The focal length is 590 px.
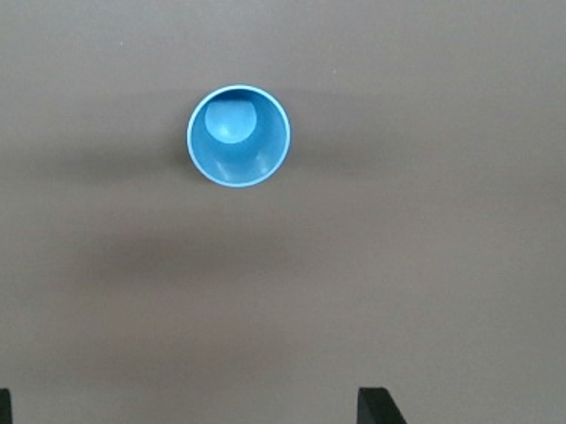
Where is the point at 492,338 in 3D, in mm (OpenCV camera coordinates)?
(224, 136, 663)

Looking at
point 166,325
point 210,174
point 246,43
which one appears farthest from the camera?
point 166,325

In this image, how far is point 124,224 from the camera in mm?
559

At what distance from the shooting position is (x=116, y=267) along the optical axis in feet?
1.88

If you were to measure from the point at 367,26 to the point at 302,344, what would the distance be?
0.33 meters

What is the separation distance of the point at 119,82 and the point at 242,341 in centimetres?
29.3

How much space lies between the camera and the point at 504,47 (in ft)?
1.84

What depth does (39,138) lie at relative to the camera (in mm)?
521

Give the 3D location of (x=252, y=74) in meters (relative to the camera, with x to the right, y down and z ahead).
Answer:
(-0.028, -0.127, 0.534)

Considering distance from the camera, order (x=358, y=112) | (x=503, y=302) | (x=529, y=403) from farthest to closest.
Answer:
(x=529, y=403) → (x=503, y=302) → (x=358, y=112)

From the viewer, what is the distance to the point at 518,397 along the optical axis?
2.273 feet

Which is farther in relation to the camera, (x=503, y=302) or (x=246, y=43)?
(x=503, y=302)

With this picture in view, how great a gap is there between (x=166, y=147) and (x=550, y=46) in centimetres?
37.4

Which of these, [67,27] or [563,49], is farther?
[563,49]

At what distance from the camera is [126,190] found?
1.802 ft

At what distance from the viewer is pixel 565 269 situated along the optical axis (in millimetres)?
649

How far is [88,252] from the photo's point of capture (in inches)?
22.15

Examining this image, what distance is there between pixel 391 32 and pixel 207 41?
0.556ft

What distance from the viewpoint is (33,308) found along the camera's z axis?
0.57m

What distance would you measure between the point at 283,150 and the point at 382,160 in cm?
12.9

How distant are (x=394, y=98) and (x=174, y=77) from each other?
8.20 inches

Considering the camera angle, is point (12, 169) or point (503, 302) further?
point (503, 302)

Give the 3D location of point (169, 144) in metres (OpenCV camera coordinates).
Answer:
(-0.107, -0.064, 0.542)
